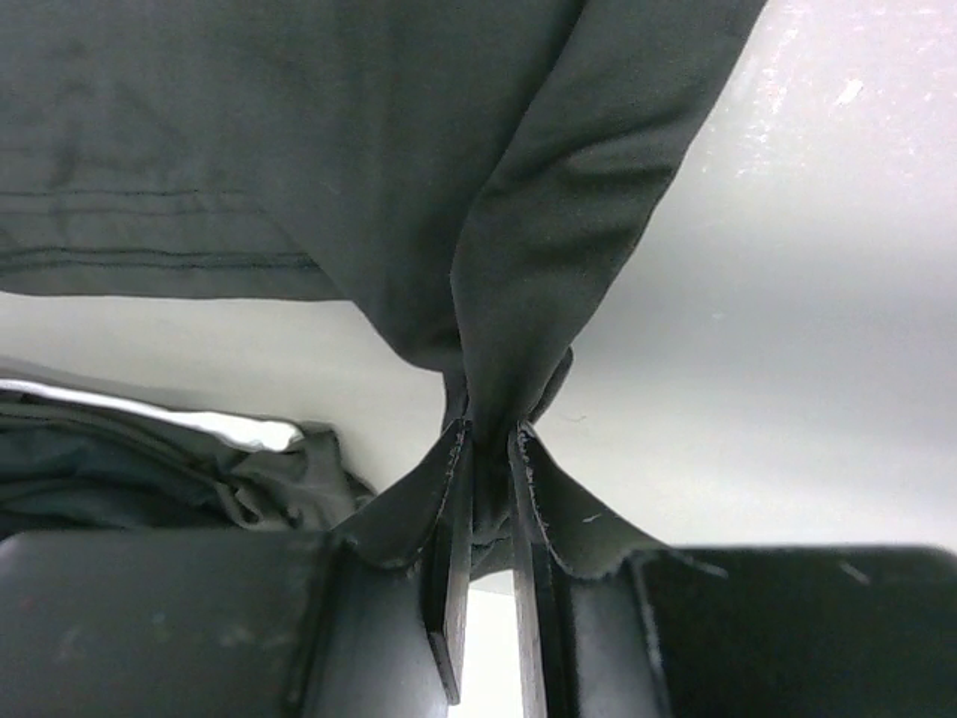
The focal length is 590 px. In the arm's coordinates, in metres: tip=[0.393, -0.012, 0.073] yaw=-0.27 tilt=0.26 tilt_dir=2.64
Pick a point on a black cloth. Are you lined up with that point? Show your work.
Black cloth: at (456, 168)
Going straight down, the gripper lands at: (490, 435)
Offset right in the image ≈ -0.020 m
Offset up in the image ≈ 0.046 m
Image right, in the arm's axes = (cos(yaw), sin(yaw)) = (cos(-0.27), sin(-0.27)) = (0.964, -0.267)
Image up, in the arm's axes = (-sin(yaw), cos(yaw)) = (0.267, 0.964)
Move = offset right × image right + offset up × image up = -0.020 × (0.964, -0.267) + 0.046 × (0.267, 0.964) = (-0.007, 0.050) m
Goal = tip + move = (0.393, -0.012) + (-0.007, 0.050) = (0.386, 0.038) m
Distance to move = √((-0.007)² + 0.050²) = 0.050 m
Lined up (within 0.02 m)? 0.050 ≥ 0.02, so no
